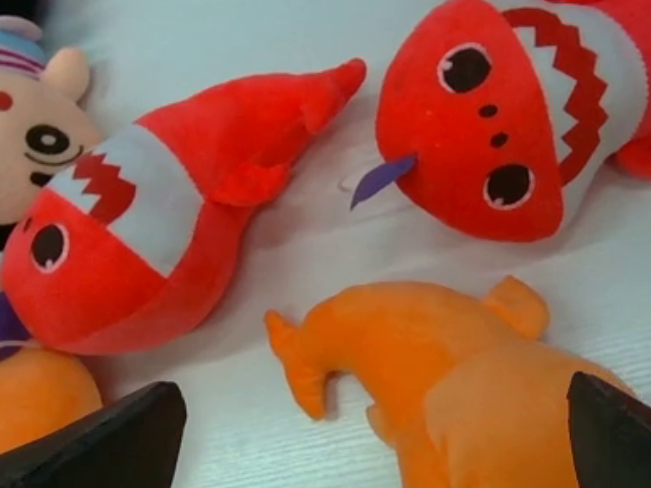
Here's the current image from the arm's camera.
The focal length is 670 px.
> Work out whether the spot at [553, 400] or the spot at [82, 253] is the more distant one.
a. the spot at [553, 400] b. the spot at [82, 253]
b
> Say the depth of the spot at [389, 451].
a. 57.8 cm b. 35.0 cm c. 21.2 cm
b
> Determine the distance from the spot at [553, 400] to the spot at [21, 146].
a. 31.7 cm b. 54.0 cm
a
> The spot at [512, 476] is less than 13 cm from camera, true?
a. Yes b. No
b
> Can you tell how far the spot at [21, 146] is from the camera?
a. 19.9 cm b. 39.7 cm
b
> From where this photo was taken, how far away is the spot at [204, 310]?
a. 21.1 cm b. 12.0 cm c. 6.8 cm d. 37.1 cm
d
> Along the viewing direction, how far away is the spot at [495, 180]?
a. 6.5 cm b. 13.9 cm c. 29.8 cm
c
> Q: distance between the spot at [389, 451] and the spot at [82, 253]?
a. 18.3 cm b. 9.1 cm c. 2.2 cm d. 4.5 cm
a
